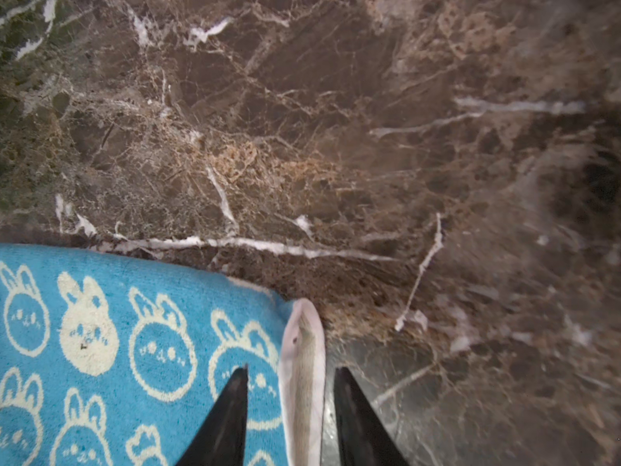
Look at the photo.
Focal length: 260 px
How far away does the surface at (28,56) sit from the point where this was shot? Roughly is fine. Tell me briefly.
From the viewpoint of this photo, the surface at (28,56) is 17 cm away.
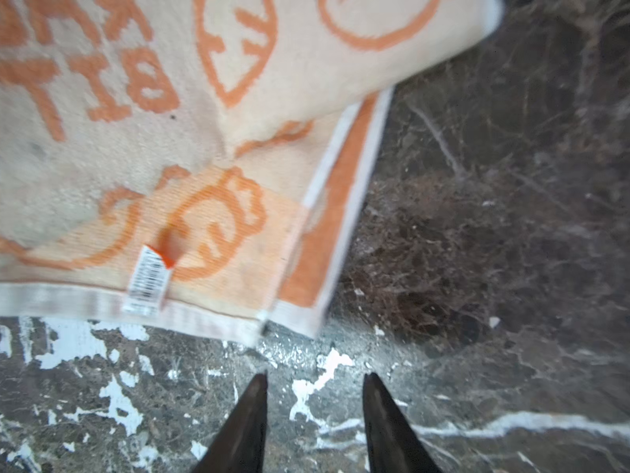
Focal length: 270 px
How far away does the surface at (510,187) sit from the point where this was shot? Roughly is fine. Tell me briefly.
From the viewpoint of this photo, the surface at (510,187) is 12 cm away.
